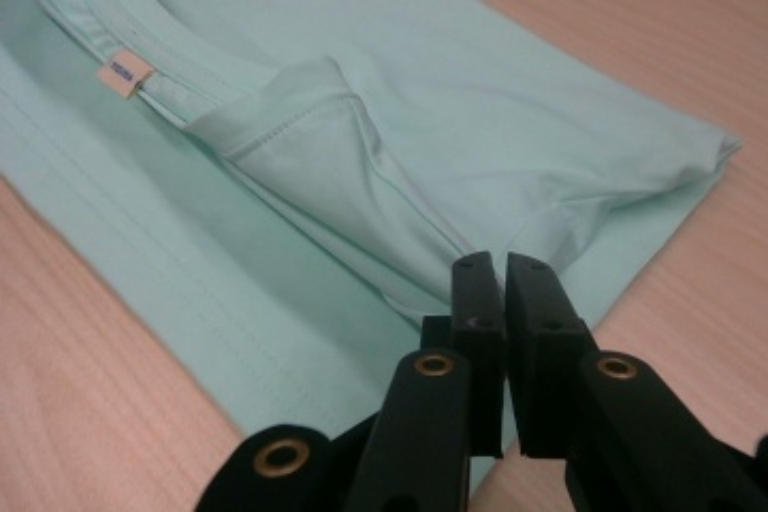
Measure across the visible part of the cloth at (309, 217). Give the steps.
Real size ≈ 21.4 cm
Endpoints: (48, 217), (681, 217)
Size in the image = 681 − 48 = 633 px
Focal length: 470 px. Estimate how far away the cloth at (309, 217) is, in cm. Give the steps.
Distance from the camera = focal length × real size / size in the image = 470 × 21.4 / 633 = 15.9 cm
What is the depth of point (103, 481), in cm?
11.3
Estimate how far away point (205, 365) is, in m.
0.110
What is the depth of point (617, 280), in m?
0.159
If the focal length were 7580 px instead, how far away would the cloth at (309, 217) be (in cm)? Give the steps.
Distance from the camera = focal length × real size / size in the image = 7580 × 21.4 / 633 = 256.3 cm
